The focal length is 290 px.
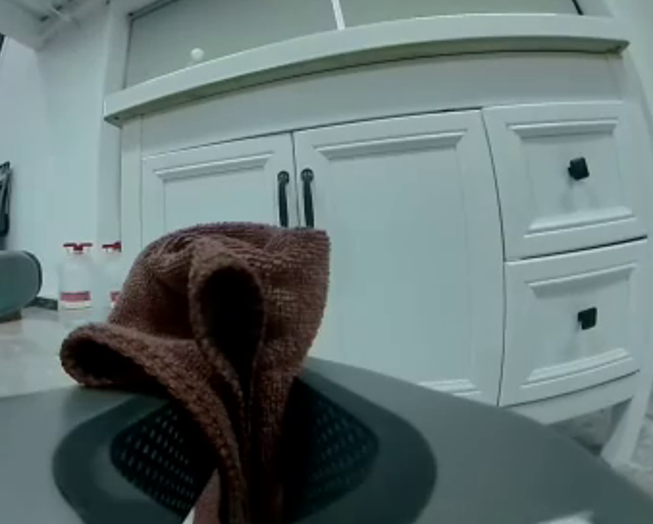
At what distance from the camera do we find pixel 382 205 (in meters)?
0.422

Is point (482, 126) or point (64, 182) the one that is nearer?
point (482, 126)

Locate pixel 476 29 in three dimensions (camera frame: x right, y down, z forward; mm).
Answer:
(245, -329, 345)

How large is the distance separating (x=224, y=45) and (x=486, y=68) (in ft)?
6.242

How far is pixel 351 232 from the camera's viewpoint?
1.407 ft

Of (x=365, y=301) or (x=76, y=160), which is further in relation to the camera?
(x=76, y=160)

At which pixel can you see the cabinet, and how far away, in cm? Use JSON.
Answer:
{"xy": [417, 239], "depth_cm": 42.2}

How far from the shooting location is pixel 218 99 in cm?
42.1

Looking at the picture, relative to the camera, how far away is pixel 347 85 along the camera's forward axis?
40.5 cm

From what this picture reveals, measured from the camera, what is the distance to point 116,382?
6.9cm

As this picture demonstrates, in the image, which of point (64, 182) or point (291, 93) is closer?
point (291, 93)

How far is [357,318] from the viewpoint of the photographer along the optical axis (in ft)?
1.438

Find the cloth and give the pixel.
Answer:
(214, 326)

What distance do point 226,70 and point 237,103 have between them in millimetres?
58

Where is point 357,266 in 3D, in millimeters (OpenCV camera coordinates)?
(45, 7, 432)

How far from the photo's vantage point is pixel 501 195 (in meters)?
0.401

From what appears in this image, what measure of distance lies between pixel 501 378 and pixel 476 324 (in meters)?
0.098

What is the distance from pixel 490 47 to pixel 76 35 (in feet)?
10.422

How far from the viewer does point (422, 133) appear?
0.402 meters
